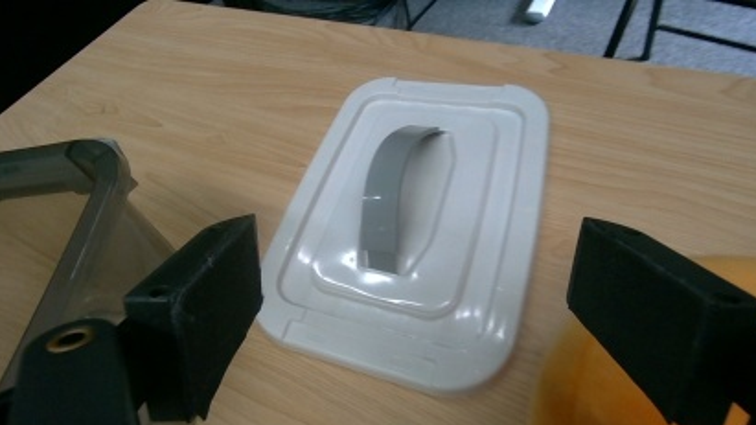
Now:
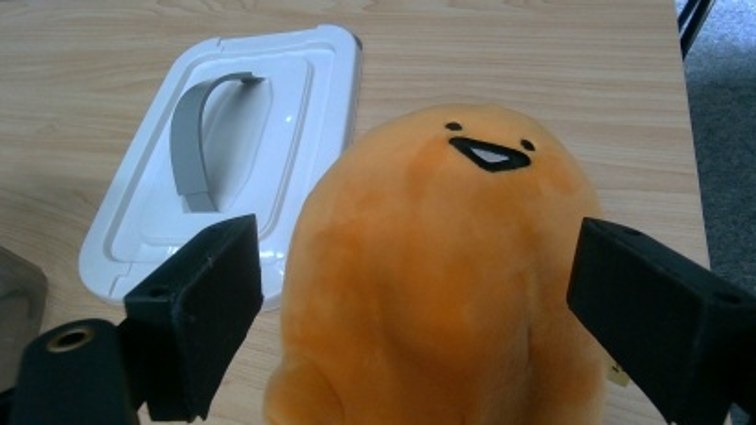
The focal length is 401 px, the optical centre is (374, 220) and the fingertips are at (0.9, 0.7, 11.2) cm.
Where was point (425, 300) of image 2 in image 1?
out of view
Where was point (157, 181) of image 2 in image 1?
[330, 223]
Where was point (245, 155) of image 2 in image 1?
[425, 215]
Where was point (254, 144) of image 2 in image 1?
[436, 205]
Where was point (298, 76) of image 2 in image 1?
[483, 137]
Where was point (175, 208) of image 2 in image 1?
[350, 259]
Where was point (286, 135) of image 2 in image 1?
[471, 202]
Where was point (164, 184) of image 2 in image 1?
[338, 230]
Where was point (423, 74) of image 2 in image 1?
[622, 161]
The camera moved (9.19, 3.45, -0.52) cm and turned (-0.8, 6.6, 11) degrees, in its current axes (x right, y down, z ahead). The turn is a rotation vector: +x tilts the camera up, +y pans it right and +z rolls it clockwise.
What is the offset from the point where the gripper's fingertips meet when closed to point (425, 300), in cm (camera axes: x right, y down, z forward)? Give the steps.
Same point in image 1: out of view, so can't triangulate
Depth by eye ≈ 9.8 cm
Right of the camera = (x - centre x) · depth / focal length = (425 - 374) · 9.8 / 401 = 1.2 cm
Down from the camera = (y - centre y) · depth / focal length = (300 - 220) · 9.8 / 401 = 2.0 cm
From the fingertips = (right, down, depth) - fingertips = (1.2, 2.0, 9.8) - (0.9, 0.7, 11.2) = (0.3, 1.3, -1.4) cm
Between the fingers? yes
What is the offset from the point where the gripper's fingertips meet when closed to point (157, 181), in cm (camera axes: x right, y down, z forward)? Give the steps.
Same point in image 1: (330, 223)
Lens distortion: small
With the camera's turn undone = (330, 223) rotated by (0.8, -6.6, -11) degrees = (284, 230)
Parallax in x = 284 - 157 = 127 px
Pixels from centre = 284 - 374 = -90 px
Depth = (focal length · move right - pixels from centre · move ahead) / parallax = (401 · 9.19 - (-90) · (-0.52)) / 127 = (3685.19 - 46.8) / 127 = 3638.39 / 127 = 28.6 cm
Right of the camera ≈ -15.6 cm
Down from the camera ≈ -2.8 cm
From the fingertips = (right, down, depth) - fingertips = (-15.6, -2.8, 28.6) - (0.9, 0.7, 11.2) = (-16.5, -3.5, 17.4) cm
Between the fingers? no
